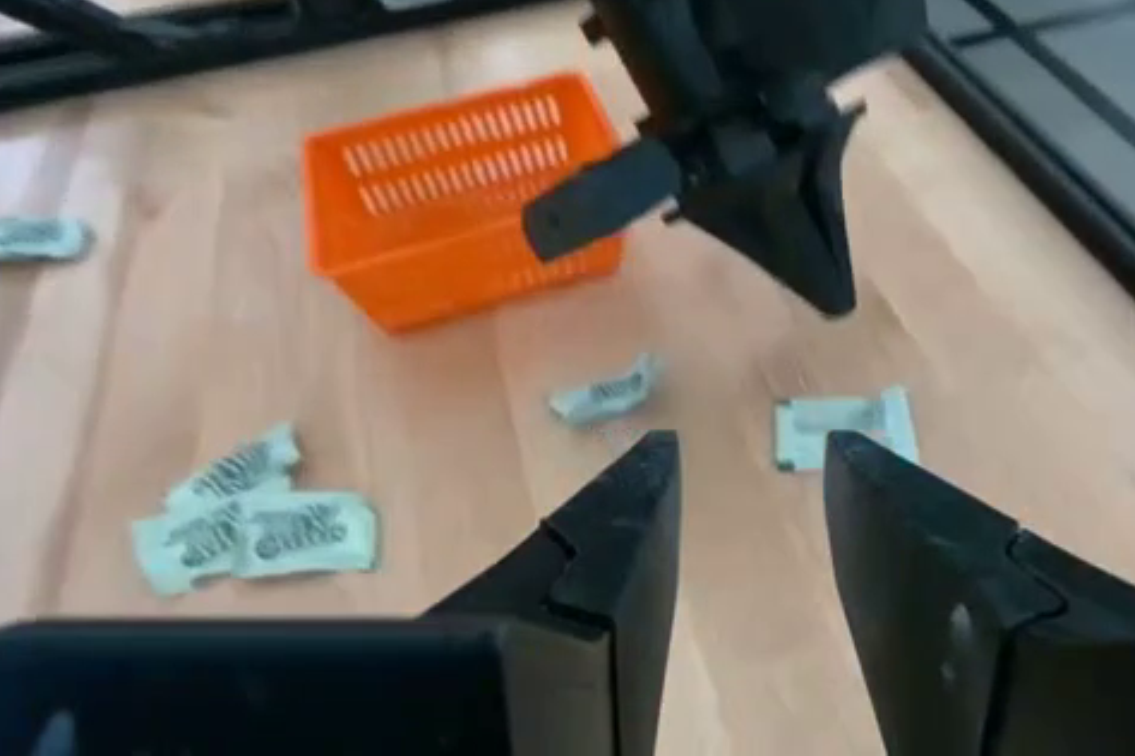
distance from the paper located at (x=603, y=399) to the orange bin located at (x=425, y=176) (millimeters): 178
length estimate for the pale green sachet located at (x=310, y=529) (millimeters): 52
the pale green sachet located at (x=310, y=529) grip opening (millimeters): 31
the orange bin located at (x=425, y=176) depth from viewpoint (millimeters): 430
